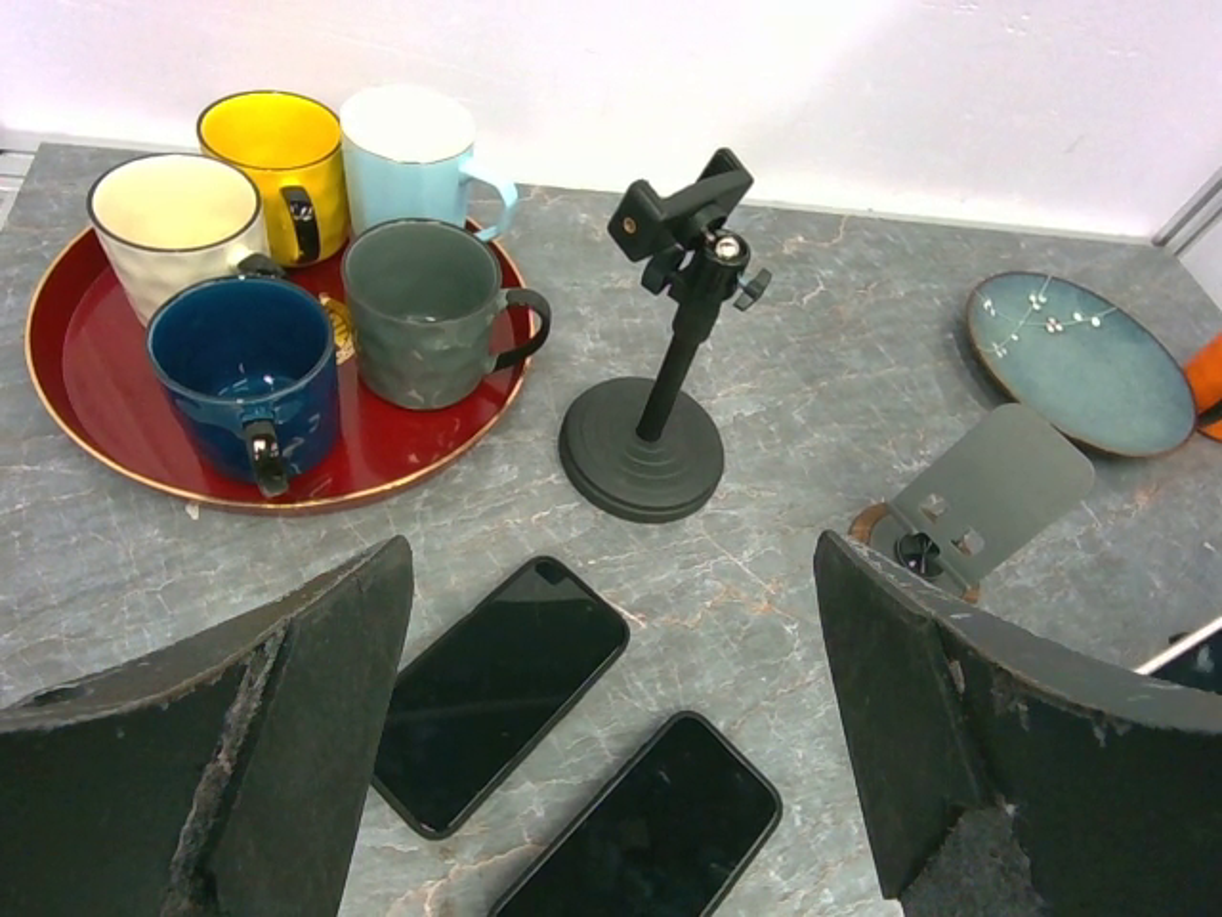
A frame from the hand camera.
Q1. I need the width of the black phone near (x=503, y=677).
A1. 75 millimetres.

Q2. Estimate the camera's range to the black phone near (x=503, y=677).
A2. 391 millimetres.

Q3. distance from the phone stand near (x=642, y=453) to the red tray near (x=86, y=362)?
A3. 346 millimetres.

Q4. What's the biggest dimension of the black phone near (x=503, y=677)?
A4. 150 millimetres.

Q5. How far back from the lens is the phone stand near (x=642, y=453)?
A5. 482 millimetres.

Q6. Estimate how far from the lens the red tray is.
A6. 452 millimetres.

